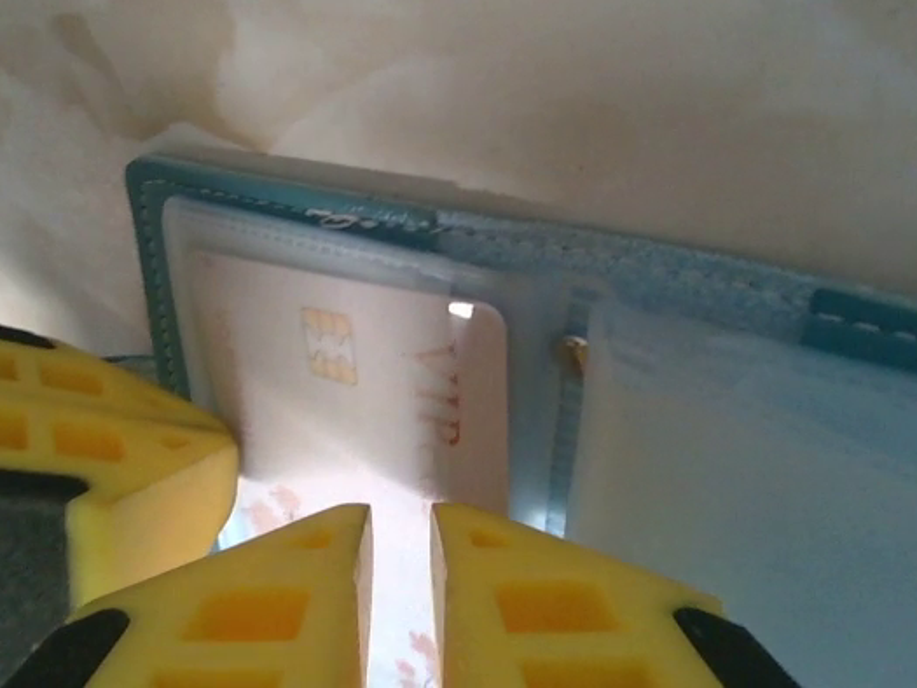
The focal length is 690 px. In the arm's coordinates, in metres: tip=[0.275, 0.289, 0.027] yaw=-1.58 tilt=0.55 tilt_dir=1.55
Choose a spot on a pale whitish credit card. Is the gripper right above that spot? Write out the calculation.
Pale whitish credit card: at (360, 392)
Spot straight below the gripper: (436, 493)
Error right in the picture ≈ -0.012 m
Error up in the picture ≈ 0.014 m
Picture right, in the arm's axes = (cos(yaw), sin(yaw)) = (cos(-1.58), sin(-1.58)) = (-0.009, -1.000)
Picture up, in the arm's axes = (-sin(yaw), cos(yaw)) = (1.000, -0.009)
Move = error right * picture right + error up * picture up = -0.012 * (-0.009, -1.000) + 0.014 * (1.000, -0.009) = (0.014, 0.012) m
Target = tip + move = (0.275, 0.289) + (0.014, 0.012) = (0.289, 0.301) m
Length of the move = sqrt(0.014^2 + 0.012^2) = 0.018 m
Lined up (within 0.02 m)? 0.018 < 0.02, so yes
